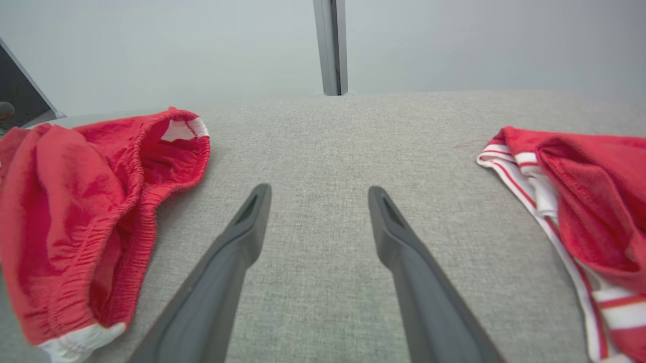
Depth of the point at (531, 163) from the viewer (millimetres)? Tell me briefly.
Answer: Depth: 168 mm.
Any idea how far the point at (531, 163) is from the point at (396, 255) (millimetres)? Tell me briefly.
Answer: I get 156 mm.
Tell which is farther away: the point at (391, 184) or the point at (341, 158). Tell me briefly.
Answer: The point at (341, 158) is further.
